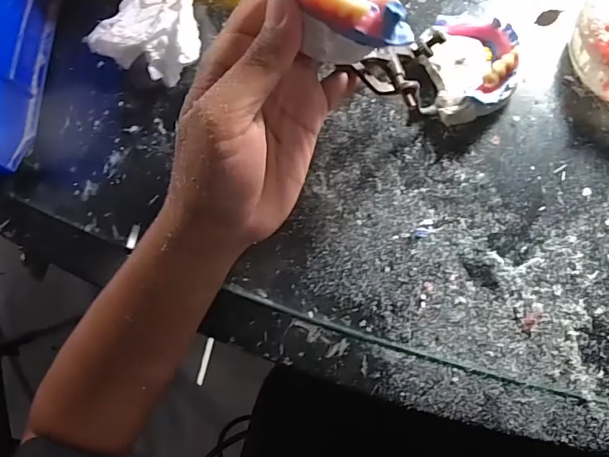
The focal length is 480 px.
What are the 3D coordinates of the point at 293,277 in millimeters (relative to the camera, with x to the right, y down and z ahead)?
(-7, 30, 286)

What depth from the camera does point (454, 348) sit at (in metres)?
0.260

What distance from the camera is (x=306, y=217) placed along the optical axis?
0.951 feet

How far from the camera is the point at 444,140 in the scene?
0.918 feet

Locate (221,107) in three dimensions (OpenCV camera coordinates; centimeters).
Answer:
(-3.3, -4.6, 17.8)

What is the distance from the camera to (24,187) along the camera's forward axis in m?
0.339

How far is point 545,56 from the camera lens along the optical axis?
275 mm

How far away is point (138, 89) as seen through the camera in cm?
32.9

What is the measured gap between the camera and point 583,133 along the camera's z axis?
0.865 ft

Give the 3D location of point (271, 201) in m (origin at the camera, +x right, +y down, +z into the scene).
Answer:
(-0.016, -0.013, 0.228)

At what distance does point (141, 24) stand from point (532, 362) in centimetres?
34.5

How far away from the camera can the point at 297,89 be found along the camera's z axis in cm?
22.9

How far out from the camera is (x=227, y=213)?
0.206 metres

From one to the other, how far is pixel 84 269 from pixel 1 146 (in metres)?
0.115
